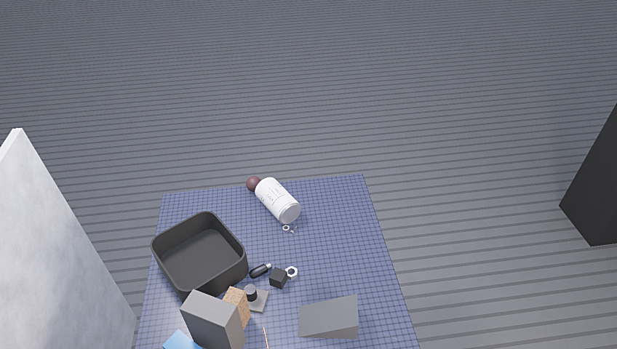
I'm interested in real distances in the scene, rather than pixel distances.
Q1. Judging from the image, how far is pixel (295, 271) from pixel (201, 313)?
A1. 10 in

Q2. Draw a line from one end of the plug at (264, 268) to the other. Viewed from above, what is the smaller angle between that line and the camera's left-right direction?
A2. 31°

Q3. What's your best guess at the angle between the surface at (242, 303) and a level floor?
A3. 89°

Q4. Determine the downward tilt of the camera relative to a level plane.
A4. 43°

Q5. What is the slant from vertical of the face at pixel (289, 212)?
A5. 1°

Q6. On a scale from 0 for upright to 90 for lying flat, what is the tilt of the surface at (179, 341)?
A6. 90°

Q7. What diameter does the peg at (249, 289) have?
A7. 1 in

